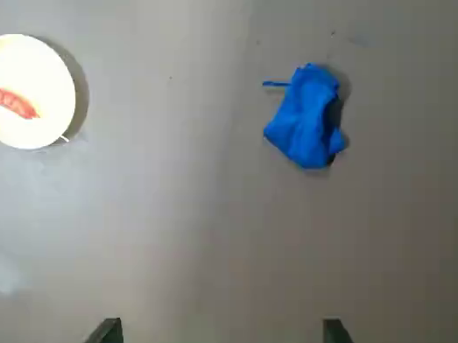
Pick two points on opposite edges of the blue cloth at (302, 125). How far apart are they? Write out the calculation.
Physical span ≈ 16.1 cm
Opposite edges: (297, 69), (307, 168)
Apparent span = sqrt((307 - 297)^2 + (168 - 69)^2) = 100 px
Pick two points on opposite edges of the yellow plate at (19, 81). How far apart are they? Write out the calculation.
Physical span ≈ 18.7 cm
Opposite edges: (21, 35), (21, 148)
Apparent span = 148 - 35 = 113 px
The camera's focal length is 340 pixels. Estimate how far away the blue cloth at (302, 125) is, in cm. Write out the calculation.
Depth = focal length * physical span / apparent span = 340 * 16.1 / 100 = 54.7 cm
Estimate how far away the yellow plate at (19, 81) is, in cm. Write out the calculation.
Depth = focal length * physical span / apparent span = 340 * 18.7 / 113 = 56.3 cm
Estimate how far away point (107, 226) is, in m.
0.63
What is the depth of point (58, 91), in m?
0.57
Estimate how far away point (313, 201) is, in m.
0.60
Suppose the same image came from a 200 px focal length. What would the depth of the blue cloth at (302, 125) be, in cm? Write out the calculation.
Depth = focal length * physical span / apparent span = 200 * 16.1 / 100 = 32.2 cm
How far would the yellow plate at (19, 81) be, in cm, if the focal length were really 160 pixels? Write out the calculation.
Depth = focal length * physical span / apparent span = 160 * 18.7 / 113 = 26.5 cm
